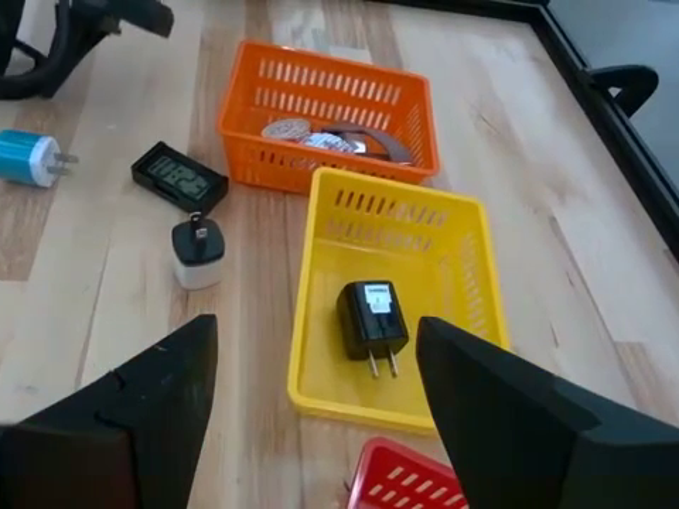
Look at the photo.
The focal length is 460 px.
Question for the scene: gripper goes 0.3 m ahead in its facing direction — is the black plug adapter still beyond it? (Y/N)
N
How much left-right adjustment before the fingers are lined up with the black plug adapter (m)?
0.044 m to the right
